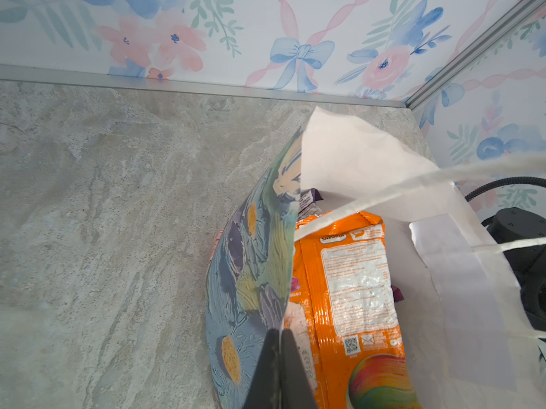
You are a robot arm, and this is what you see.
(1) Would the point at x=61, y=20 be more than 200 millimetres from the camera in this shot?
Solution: Yes
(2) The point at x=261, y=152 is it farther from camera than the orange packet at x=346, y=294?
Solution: Yes
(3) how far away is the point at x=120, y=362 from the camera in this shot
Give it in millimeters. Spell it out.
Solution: Two hundred fifty-five millimetres
